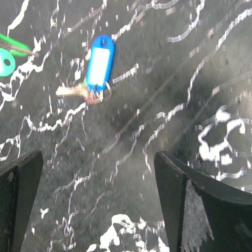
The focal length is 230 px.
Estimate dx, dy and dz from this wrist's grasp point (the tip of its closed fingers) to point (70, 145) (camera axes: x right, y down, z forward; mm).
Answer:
(-37, 1, 82)

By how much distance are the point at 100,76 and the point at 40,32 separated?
8.3cm

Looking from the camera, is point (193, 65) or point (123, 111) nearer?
point (193, 65)

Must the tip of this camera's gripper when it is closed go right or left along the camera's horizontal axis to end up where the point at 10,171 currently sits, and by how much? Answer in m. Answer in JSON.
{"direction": "left", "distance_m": 0.033}

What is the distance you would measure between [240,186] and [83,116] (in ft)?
0.478

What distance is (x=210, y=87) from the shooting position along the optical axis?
0.581 ft

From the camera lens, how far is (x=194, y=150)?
0.618 ft

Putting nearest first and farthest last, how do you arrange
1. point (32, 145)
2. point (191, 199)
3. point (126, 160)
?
point (191, 199), point (126, 160), point (32, 145)

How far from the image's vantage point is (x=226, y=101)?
0.175 metres

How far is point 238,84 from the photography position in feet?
0.559

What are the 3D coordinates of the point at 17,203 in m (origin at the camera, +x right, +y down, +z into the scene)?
(-0.050, 0.036, 0.100)

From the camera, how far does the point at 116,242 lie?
228 millimetres

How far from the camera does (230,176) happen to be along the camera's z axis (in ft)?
0.595

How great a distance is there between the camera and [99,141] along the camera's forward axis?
0.715ft

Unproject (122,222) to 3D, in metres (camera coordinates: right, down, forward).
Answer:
(-0.004, 0.095, 0.223)

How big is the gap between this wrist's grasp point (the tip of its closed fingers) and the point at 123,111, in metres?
0.067

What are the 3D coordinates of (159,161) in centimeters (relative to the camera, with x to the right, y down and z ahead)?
(1.9, 2.0, 13.3)

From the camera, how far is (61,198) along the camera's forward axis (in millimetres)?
246

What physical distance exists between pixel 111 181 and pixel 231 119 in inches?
4.67

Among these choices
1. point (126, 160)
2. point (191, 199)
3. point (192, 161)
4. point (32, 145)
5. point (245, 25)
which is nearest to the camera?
point (191, 199)

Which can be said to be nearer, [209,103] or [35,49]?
[209,103]

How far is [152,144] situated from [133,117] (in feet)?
0.096

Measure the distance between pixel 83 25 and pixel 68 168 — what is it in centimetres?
14.2

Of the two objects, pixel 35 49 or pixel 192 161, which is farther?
pixel 35 49

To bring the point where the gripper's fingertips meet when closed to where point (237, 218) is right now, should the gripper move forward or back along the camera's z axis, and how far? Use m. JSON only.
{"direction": "back", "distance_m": 0.091}

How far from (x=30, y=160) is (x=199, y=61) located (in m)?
0.139

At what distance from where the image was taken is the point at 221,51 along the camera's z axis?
0.561 feet
